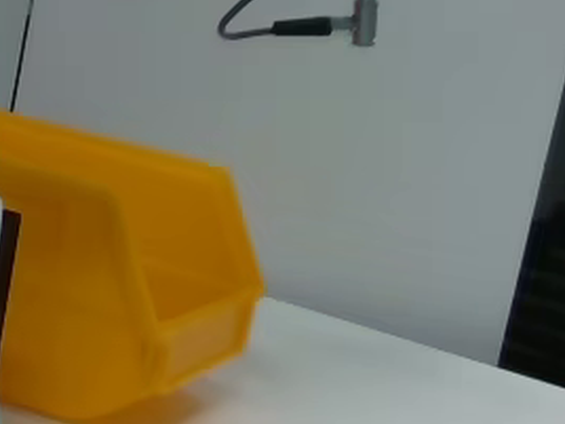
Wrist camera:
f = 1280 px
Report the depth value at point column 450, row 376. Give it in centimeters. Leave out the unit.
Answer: 83.3
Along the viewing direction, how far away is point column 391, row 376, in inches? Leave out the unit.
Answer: 31.7
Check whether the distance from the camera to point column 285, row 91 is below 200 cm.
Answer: Yes.
